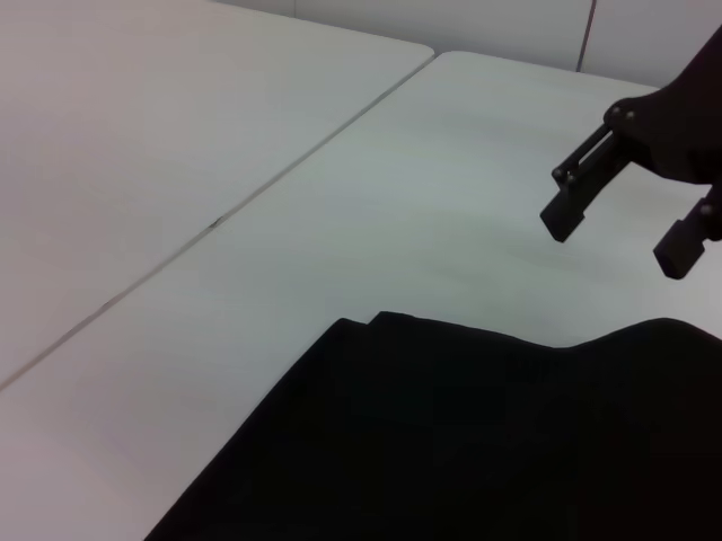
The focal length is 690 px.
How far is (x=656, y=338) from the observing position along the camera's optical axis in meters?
0.40

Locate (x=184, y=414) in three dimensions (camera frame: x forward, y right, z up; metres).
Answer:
(0.356, -0.087, -0.072)

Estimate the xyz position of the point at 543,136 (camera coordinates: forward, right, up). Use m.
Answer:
(0.648, 0.178, 0.129)

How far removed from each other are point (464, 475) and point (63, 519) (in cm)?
18.1

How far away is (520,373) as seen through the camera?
379mm

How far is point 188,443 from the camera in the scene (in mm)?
341

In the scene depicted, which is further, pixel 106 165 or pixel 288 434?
pixel 106 165

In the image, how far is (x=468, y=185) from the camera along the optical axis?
22.28 inches

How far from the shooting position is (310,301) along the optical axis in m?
0.43

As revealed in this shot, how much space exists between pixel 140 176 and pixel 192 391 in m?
0.24

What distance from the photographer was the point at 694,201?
55.8cm

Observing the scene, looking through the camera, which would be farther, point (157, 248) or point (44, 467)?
point (157, 248)

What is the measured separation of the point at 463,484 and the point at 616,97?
1.798ft

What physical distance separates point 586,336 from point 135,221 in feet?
1.04

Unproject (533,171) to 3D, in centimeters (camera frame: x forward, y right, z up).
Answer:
(59.0, 15.3, 8.8)

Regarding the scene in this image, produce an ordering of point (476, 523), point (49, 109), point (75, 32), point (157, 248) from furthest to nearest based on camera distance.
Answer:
point (75, 32) > point (49, 109) > point (157, 248) > point (476, 523)

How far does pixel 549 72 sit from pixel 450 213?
351 millimetres

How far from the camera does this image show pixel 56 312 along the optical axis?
0.41 metres

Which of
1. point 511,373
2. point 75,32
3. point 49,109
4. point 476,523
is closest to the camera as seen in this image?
point 476,523

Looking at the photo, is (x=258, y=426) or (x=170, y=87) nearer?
(x=258, y=426)

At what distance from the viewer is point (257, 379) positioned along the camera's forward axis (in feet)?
1.24

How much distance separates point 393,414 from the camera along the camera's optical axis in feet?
1.16

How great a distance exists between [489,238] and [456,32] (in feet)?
1.43
